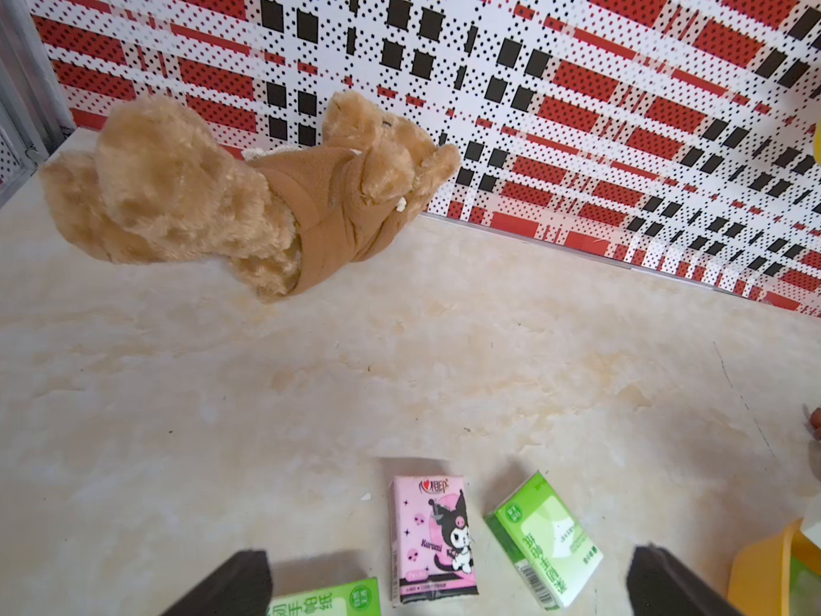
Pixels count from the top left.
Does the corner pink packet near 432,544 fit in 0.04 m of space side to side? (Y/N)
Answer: N.
